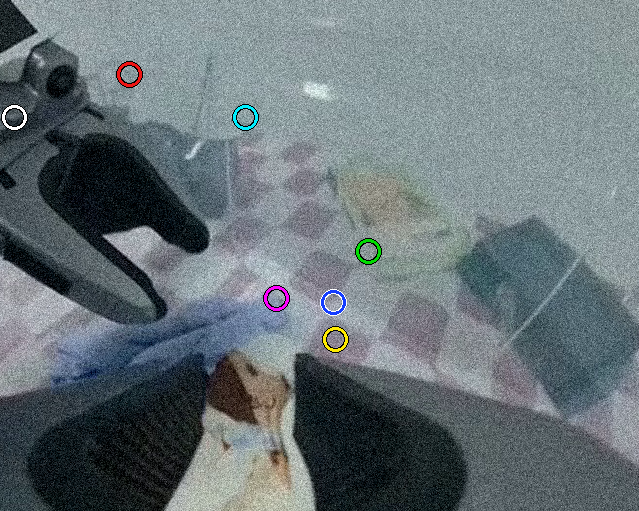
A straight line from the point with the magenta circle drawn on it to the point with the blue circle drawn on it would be 7.1 cm long.
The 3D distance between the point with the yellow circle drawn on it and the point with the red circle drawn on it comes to 268.5 cm.
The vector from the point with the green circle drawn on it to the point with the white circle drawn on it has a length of 41.0 cm.
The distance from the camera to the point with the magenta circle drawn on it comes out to 36.7 cm.
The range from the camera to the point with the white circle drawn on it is 7.4 cm.
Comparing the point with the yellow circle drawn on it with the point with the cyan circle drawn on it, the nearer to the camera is the point with the yellow circle drawn on it.
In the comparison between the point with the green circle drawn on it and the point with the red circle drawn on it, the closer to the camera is the point with the green circle drawn on it.
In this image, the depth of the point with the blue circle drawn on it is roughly 37.7 cm.
